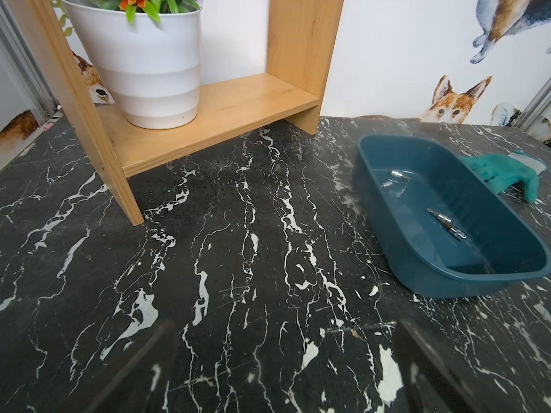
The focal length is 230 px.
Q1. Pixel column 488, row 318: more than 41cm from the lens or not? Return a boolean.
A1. false

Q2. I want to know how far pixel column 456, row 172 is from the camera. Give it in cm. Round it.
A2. 34cm

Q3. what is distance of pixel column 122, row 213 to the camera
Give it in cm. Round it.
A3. 30cm

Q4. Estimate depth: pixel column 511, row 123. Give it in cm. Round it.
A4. 63cm

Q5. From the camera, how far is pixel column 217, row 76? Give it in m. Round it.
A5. 0.50m

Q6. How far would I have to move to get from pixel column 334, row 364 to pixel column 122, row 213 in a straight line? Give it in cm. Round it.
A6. 29cm

